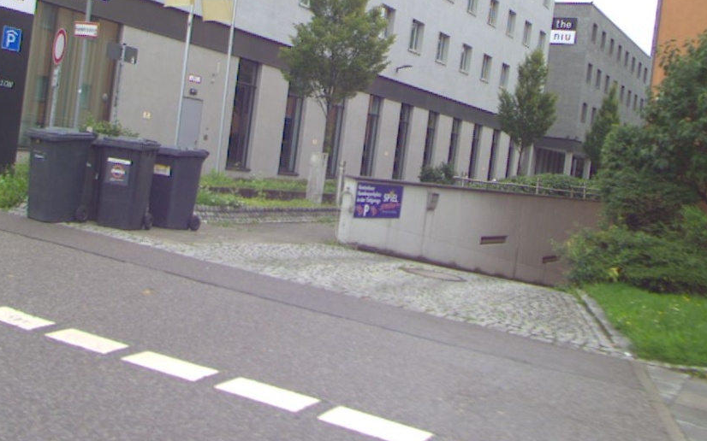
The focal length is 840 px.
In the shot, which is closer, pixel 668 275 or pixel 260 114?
pixel 668 275

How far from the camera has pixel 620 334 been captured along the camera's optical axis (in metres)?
7.31

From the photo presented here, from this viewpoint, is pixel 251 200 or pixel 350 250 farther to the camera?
pixel 251 200

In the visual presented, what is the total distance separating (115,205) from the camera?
32.2 ft

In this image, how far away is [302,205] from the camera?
15.8 m

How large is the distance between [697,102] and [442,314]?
6126 millimetres

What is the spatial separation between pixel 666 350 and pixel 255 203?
29.9 feet

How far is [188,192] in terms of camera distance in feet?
35.6

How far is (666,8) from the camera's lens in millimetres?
14320

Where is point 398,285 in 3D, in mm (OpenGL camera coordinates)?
(446, -624, -8619)

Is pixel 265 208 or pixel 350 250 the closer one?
pixel 350 250

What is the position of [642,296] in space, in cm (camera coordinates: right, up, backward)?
(296, -74, -888)

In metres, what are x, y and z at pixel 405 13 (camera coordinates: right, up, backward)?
(2.35, 9.18, -38.39)

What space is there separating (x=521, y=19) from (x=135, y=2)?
33.5 m

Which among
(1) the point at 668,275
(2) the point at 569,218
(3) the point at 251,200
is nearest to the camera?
(1) the point at 668,275

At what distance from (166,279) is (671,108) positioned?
762 centimetres

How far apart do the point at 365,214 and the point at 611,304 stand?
15.6 ft

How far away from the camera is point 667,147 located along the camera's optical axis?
12.0m

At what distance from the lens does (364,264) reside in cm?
992

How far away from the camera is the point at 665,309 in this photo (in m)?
7.96

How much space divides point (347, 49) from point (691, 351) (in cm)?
1547

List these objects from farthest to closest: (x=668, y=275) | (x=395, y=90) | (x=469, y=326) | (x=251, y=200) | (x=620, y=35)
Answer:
1. (x=620, y=35)
2. (x=395, y=90)
3. (x=251, y=200)
4. (x=668, y=275)
5. (x=469, y=326)

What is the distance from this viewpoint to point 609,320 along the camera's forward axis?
8.01 meters
